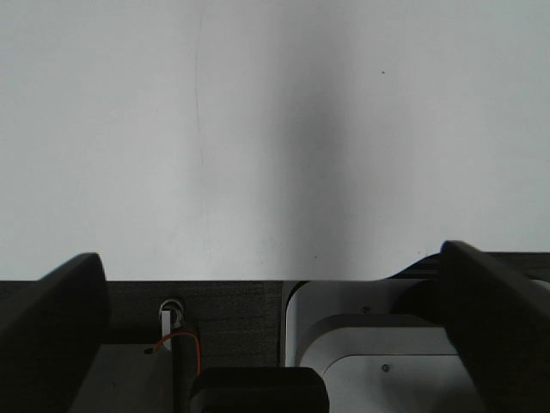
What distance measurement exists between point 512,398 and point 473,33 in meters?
0.288

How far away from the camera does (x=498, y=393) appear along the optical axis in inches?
3.78

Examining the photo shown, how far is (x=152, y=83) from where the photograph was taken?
30.5cm

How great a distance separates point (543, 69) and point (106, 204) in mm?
338

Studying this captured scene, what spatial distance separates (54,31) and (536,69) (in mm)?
349

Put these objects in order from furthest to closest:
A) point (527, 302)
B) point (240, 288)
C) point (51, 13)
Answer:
point (240, 288)
point (51, 13)
point (527, 302)

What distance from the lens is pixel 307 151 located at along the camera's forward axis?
1.035ft

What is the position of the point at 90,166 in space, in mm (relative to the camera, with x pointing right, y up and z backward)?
(-132, 15, -309)

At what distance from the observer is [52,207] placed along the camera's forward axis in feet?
1.020

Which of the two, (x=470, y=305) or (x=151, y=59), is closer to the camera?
(x=470, y=305)

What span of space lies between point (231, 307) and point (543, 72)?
1213 millimetres

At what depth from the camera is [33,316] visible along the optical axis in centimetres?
8.6

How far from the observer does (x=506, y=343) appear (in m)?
0.092

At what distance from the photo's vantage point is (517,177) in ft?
1.070

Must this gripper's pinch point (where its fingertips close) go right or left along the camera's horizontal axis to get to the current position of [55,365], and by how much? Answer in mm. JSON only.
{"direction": "left", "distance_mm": 48}

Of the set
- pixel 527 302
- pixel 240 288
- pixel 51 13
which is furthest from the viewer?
pixel 240 288

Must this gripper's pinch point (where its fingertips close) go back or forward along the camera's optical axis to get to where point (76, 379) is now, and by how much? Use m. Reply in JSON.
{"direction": "back", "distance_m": 0.018}

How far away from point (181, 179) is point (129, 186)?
3.8 centimetres

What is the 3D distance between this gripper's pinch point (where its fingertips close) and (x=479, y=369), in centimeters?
5.4

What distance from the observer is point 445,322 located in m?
0.119

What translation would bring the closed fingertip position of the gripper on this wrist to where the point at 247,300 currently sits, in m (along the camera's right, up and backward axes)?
(-0.083, -0.335, -1.260)

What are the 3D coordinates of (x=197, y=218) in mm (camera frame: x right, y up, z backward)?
(-57, -23, -316)

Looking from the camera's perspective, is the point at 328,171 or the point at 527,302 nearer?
the point at 527,302

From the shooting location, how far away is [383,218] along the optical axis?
1.063ft

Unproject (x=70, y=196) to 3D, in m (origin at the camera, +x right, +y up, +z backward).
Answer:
(-0.147, -0.006, -0.311)
